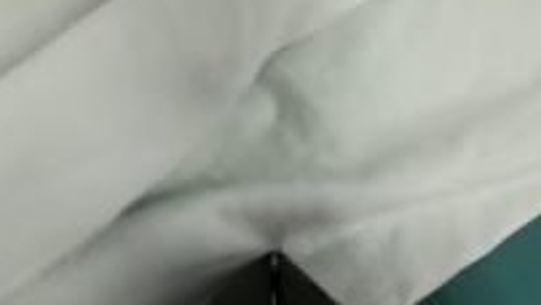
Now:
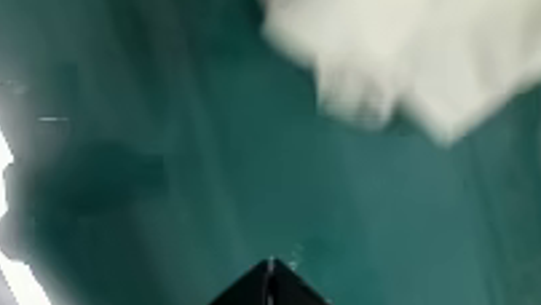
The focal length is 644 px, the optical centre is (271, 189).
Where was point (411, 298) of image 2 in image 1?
out of view
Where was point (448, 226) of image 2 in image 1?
out of view
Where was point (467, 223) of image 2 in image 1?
out of view
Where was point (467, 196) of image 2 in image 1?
out of view
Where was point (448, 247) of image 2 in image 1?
out of view
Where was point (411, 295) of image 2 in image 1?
out of view
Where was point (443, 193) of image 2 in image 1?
out of view
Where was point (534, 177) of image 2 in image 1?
out of view
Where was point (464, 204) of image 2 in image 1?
out of view
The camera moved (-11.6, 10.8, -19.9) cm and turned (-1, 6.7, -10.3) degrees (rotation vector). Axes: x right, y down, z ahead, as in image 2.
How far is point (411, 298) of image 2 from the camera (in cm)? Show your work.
Match in image 1: out of view, so can't triangulate
Depth by eye ≈ 40.8 cm
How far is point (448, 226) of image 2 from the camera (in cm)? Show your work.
Match in image 1: out of view, so can't triangulate
Depth by eye ≈ 41.1 cm
